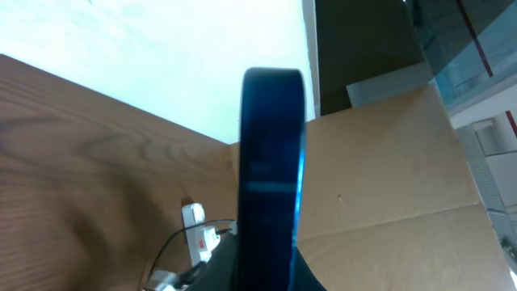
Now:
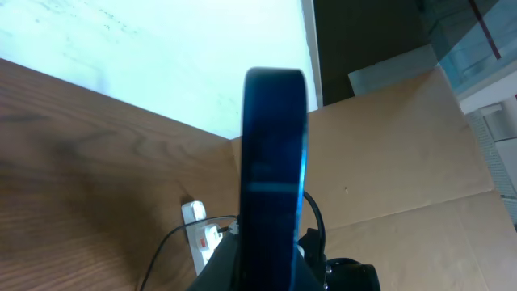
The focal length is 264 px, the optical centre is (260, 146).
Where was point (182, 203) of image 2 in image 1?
[183, 204]
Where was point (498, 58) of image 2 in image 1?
[491, 76]
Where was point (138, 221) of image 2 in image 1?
[142, 221]
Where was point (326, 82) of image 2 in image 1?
[325, 93]
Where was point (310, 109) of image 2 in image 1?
[308, 116]
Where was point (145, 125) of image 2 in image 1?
[151, 129]
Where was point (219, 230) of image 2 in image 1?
[217, 232]
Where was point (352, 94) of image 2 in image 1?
[349, 106]
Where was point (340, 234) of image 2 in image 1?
[333, 241]
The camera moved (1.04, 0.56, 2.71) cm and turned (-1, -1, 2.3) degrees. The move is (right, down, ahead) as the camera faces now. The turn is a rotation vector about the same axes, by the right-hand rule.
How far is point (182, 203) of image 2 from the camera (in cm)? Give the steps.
In image 1: (183, 204)
Lens distortion: small
Without the rotation = (183, 204) rotated by (1, 1, -2.3) degrees = (191, 202)
Shift in x = 191 - 182 = 9 px, too small to triangulate
Estimated depth ≈ 57.8 cm
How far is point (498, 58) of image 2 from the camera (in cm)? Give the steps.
In image 1: (491, 76)
Lens distortion: small
Without the rotation = (491, 76) rotated by (1, 1, -2.3) degrees = (497, 60)
Shift in y = 60 - 58 = 2 px, too small to triangulate
Estimated depth ≈ 242.7 cm
